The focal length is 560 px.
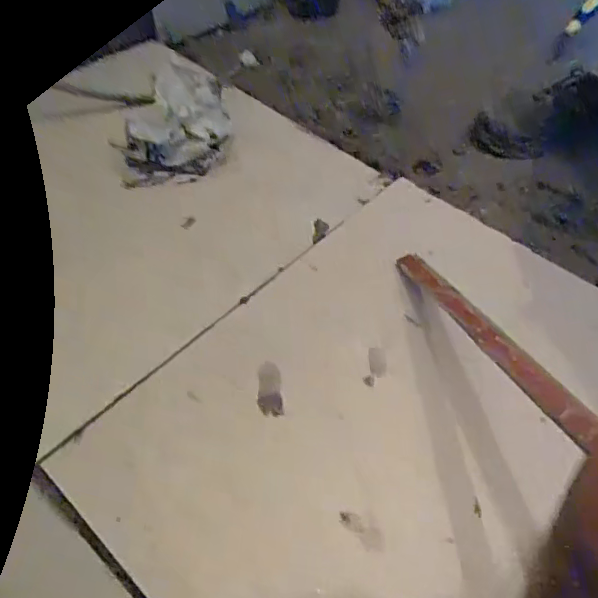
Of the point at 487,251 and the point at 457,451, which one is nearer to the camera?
the point at 457,451

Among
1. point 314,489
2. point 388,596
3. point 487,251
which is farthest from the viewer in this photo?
point 487,251

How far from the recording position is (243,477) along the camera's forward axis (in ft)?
1.81

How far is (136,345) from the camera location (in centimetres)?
90.1

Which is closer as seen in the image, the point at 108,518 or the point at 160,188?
the point at 108,518

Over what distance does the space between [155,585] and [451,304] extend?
1.271 feet

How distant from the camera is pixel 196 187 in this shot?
81.6cm

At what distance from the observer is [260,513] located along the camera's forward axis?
1.752 feet

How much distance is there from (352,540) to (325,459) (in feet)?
0.27

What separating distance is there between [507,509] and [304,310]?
30.6cm

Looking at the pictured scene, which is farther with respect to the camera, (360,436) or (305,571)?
(360,436)

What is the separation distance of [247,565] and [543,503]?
0.28 metres

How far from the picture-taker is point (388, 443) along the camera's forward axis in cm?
57.8

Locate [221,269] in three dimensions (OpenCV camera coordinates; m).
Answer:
(-0.122, -0.046, 0.880)

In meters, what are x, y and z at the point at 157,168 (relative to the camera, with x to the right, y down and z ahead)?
(-0.200, -0.184, 0.788)

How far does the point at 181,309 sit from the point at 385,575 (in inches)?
20.82

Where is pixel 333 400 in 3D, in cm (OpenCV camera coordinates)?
(3.7, 11.0, 60.6)

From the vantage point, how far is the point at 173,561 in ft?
1.64

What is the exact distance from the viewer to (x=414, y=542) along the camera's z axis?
0.52 meters

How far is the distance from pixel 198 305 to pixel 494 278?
1.487 feet

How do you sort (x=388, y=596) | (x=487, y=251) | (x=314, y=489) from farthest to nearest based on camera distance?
1. (x=487, y=251)
2. (x=314, y=489)
3. (x=388, y=596)

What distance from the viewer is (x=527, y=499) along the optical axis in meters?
0.53

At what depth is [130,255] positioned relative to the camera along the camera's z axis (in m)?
0.85
